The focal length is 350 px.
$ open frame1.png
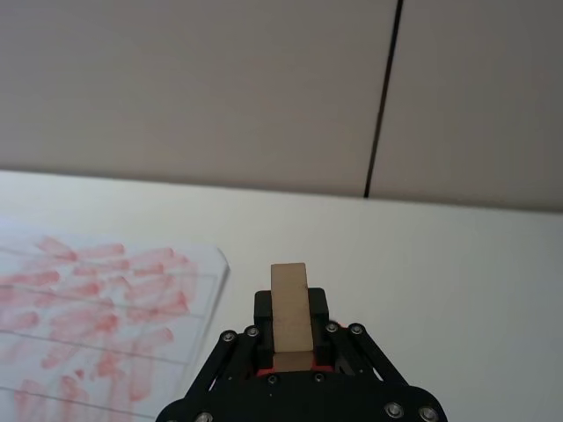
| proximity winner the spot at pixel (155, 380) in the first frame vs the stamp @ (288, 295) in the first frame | The stamp @ (288, 295) in the first frame |
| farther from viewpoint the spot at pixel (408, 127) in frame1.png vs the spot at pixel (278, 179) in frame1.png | The spot at pixel (278, 179) in frame1.png |
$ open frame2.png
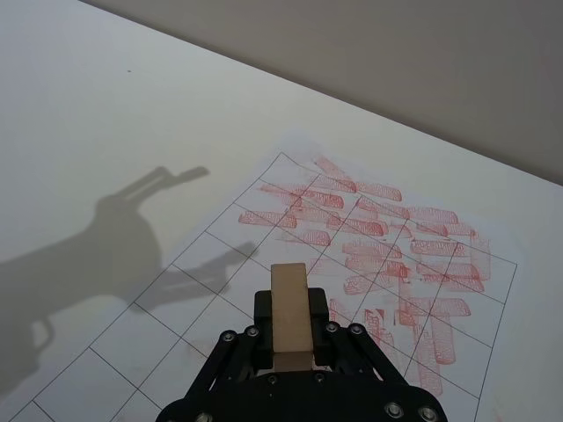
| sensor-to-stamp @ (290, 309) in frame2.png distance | 0.160 m |
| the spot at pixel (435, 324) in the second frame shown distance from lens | 0.216 m |
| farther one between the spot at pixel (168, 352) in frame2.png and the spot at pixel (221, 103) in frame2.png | The spot at pixel (221, 103) in frame2.png |
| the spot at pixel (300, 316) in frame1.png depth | 0.159 m |
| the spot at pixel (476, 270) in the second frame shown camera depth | 0.242 m |
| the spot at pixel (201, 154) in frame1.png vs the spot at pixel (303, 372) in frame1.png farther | The spot at pixel (201, 154) in frame1.png |
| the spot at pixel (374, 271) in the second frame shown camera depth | 0.238 m |
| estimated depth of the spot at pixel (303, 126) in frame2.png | 0.324 m |
